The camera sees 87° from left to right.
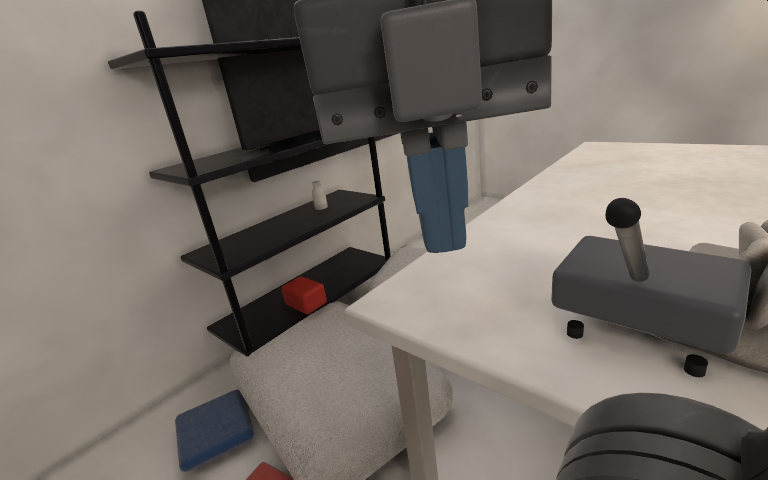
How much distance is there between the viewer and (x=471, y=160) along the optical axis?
11.214 feet

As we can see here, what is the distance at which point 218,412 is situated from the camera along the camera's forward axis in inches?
62.00

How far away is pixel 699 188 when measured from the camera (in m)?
1.313

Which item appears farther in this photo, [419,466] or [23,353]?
[23,353]

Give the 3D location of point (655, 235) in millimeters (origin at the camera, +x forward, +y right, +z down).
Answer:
(1064, 712, -12)

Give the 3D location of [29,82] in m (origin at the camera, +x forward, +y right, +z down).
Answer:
(1.281, -1.119, -0.497)

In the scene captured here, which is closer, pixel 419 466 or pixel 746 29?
pixel 419 466

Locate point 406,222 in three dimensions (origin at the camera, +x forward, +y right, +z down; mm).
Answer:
(2891, 160, -125)

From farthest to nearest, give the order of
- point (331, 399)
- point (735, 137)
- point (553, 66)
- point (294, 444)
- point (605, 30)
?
1. point (553, 66)
2. point (605, 30)
3. point (735, 137)
4. point (331, 399)
5. point (294, 444)

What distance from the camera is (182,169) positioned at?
1.533 metres

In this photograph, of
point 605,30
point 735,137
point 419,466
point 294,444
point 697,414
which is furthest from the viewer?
point 605,30

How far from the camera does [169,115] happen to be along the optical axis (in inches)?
50.78

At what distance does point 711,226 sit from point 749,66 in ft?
6.096

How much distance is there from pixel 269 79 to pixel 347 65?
1.820 metres

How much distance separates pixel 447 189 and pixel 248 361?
1.648 metres

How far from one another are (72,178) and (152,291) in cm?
51.7

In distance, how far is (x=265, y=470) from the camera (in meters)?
1.340

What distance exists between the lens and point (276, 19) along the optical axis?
5.784ft

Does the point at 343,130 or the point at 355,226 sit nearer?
the point at 343,130

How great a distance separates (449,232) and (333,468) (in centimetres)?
121.2

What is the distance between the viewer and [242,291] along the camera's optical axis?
1.990 metres

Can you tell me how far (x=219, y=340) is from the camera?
1944 millimetres

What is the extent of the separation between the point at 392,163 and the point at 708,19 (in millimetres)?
1934
